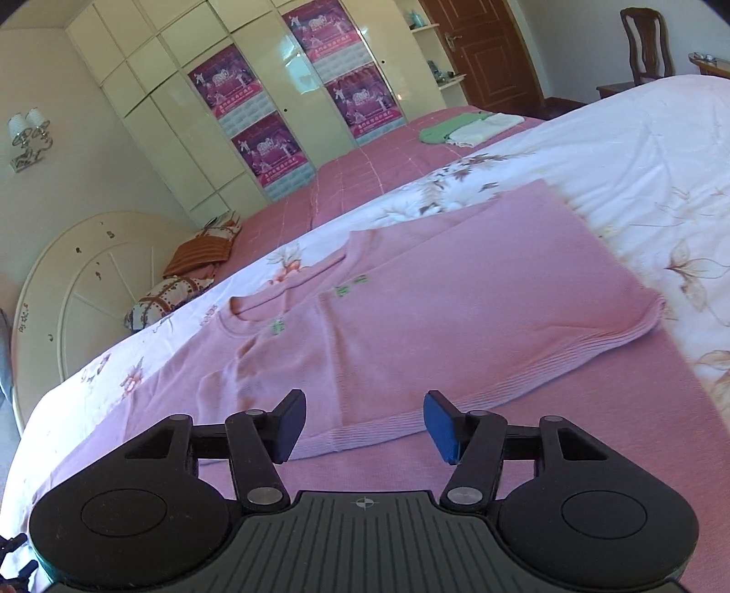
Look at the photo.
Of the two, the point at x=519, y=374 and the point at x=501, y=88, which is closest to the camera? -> the point at x=519, y=374
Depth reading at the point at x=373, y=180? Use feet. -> roughly 4.0 feet
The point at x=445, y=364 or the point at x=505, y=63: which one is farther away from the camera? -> the point at x=505, y=63
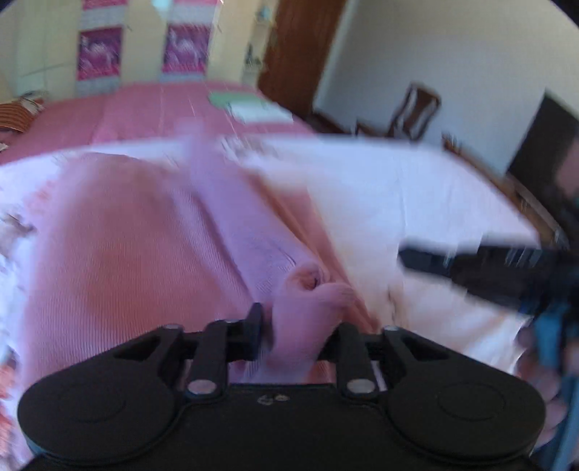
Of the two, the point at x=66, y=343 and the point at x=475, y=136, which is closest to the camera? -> the point at x=66, y=343
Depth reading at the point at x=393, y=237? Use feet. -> roughly 1.0 feet
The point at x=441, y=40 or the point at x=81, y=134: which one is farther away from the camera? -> the point at x=441, y=40
